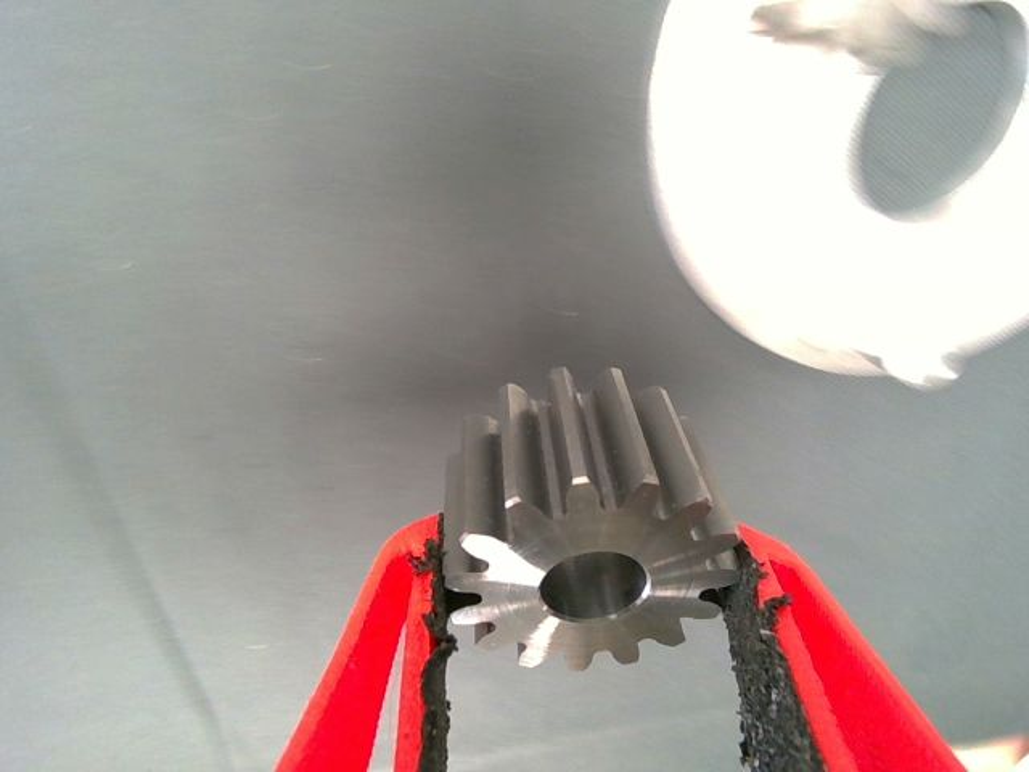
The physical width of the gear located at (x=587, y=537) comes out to 0.038 m.
